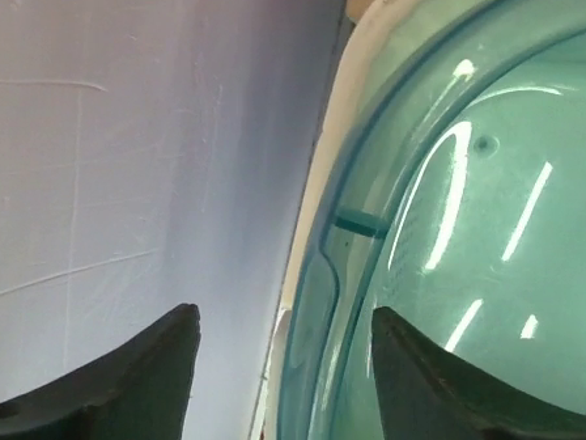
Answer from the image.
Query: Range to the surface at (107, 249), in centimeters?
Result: I'd say 24.6 cm.
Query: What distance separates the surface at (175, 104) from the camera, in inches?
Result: Depth: 10.3 in.
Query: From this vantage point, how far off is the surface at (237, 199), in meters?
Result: I'd estimate 0.344 m.
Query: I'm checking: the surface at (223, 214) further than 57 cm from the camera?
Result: no
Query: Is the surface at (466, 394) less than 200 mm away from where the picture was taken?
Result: yes
